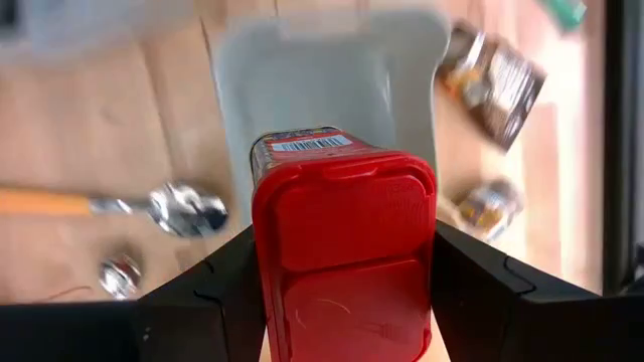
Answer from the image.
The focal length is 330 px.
### The surface at column 155, row 112 — depth? Answer in inches. Round it. Spell it out.
nine inches

### distance from camera to the surface at column 73, row 115? Answer in inches. Round it. Spell it out.
nine inches

### depth from camera for the surface at column 106, row 159
Answer in inches. Round it. Spell it out.
nine inches

### From the camera, how far is the surface at column 390, row 120? Answer in inches. Round it. Spell it out.
eleven inches

### Range to the surface at column 363, row 179? Answer in inches. Round it. Spell it out.
three inches

### camera to the surface at column 225, row 77 distance pls
Answer in inches. Round it. Spell it out.
ten inches

### What's the depth of the surface at column 283, row 74 in this frame? Answer in inches. Round it. Spell it out.
ten inches

